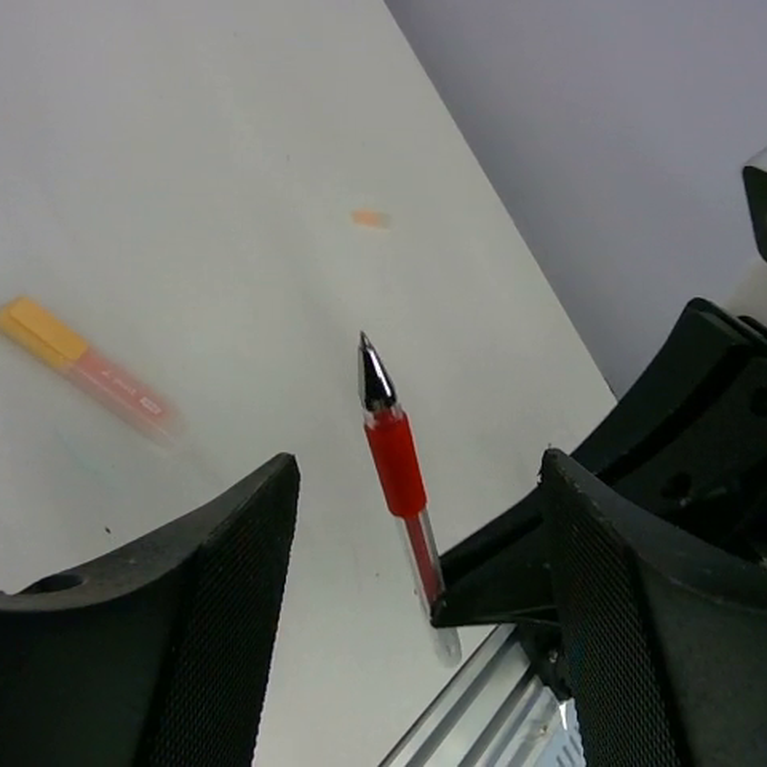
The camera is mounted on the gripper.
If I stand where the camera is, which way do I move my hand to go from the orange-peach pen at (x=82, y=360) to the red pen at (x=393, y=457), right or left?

right

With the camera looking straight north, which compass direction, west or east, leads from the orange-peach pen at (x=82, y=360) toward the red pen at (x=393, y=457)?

east

